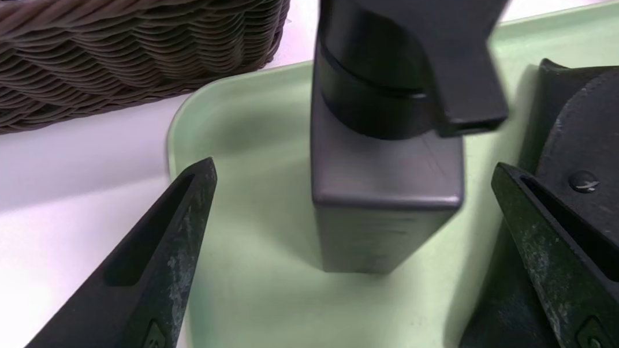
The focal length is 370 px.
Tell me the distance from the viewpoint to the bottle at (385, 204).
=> approx. 8 centimeters
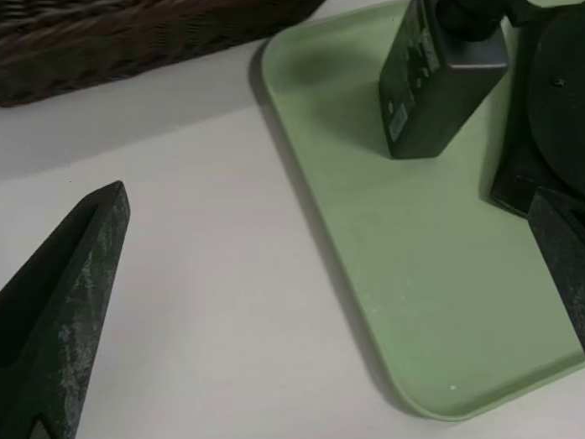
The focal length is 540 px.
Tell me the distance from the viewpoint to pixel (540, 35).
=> approx. 36 centimeters
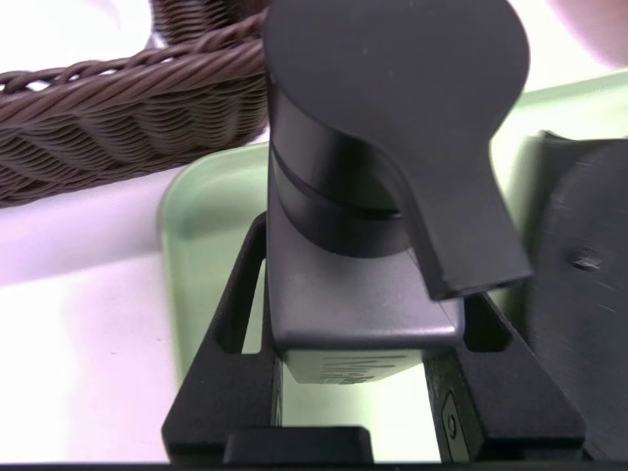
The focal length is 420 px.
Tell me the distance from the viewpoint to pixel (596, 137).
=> approx. 24 centimeters
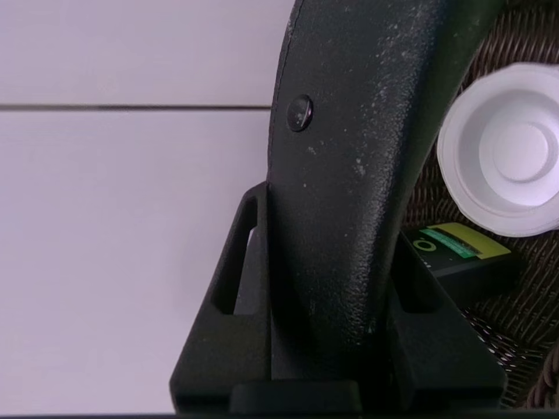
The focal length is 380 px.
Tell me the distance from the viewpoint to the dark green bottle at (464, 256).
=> approx. 25 centimeters
